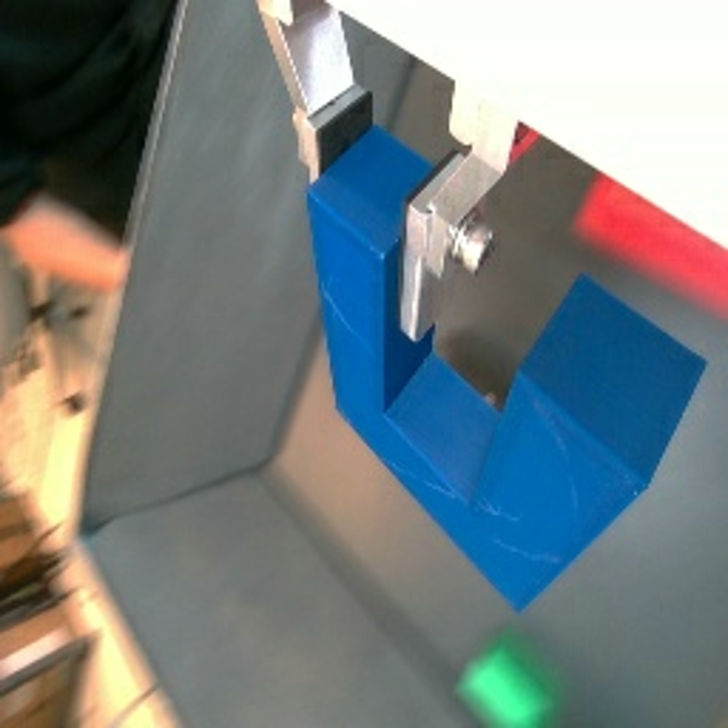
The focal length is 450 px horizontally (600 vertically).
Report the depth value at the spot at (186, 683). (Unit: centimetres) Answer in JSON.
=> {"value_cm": 46.1}
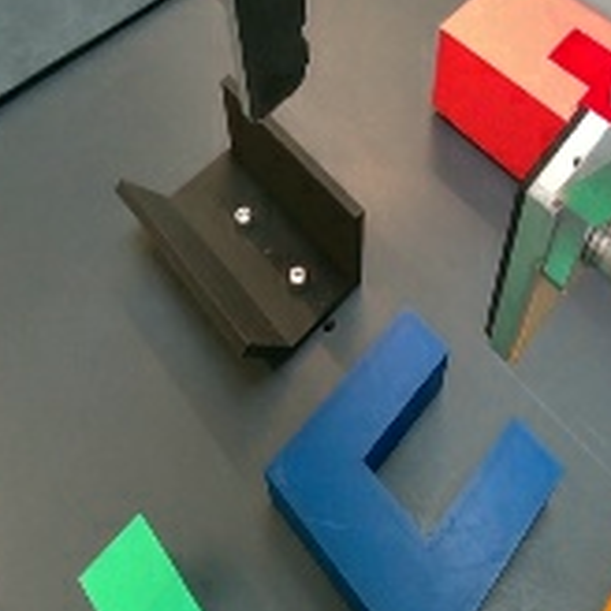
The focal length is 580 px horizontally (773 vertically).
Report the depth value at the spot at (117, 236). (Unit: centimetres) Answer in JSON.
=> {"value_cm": 37.9}
